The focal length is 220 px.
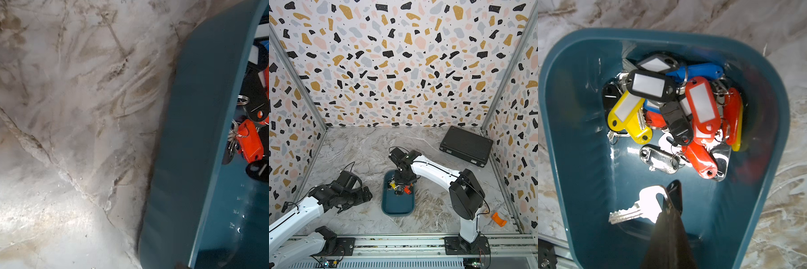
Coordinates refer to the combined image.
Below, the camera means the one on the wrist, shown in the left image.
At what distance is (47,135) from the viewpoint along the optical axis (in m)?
0.147

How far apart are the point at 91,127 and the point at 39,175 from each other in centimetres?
5.1

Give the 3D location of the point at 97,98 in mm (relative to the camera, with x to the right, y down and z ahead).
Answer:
(-28, -25, 167)

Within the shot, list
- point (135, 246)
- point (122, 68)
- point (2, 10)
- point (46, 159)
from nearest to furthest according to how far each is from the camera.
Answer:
point (2, 10), point (46, 159), point (122, 68), point (135, 246)

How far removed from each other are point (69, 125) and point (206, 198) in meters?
0.097

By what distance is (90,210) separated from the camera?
6.90 inches

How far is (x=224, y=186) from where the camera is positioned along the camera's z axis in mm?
263

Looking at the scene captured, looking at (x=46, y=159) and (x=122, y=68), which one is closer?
(x=46, y=159)

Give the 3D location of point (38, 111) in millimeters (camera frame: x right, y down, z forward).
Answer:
(-65, -15, 141)

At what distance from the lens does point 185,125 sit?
0.175 m

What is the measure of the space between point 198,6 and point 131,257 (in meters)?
0.210

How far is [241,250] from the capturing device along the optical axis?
0.278 metres

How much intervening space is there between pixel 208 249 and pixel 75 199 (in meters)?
0.171

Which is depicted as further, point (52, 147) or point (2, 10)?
point (52, 147)

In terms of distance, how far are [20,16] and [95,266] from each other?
19.0 centimetres

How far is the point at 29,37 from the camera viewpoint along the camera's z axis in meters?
0.133

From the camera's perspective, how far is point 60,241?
16.3cm

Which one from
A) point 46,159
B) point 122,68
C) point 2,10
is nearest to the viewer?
point 2,10

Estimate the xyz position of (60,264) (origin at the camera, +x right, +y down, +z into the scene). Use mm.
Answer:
(-59, 99, 166)

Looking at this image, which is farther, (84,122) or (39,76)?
(84,122)

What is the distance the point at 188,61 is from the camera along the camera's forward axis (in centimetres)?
18.5

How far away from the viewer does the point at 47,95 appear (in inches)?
5.67

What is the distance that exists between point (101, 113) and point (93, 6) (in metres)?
0.068
